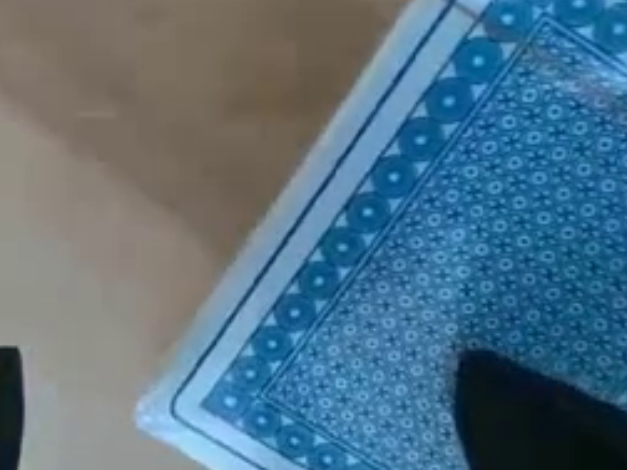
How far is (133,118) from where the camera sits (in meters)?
0.122

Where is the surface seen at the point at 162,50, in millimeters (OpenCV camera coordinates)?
(-23, -27, 119)

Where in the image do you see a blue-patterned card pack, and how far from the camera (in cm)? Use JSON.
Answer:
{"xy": [551, 230], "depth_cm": 12.7}

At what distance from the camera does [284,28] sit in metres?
0.118

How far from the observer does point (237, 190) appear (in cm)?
12.5

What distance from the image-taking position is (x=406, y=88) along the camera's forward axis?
12.1cm

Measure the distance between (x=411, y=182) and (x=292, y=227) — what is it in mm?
19

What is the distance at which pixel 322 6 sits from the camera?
0.384ft

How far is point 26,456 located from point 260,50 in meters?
0.084

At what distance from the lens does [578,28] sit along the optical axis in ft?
0.387

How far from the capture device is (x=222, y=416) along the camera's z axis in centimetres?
13.6

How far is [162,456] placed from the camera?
0.461ft

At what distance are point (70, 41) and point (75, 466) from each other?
76 mm

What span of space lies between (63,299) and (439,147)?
6.5 cm

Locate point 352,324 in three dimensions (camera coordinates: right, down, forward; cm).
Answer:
(0.6, 1.4, 13.2)
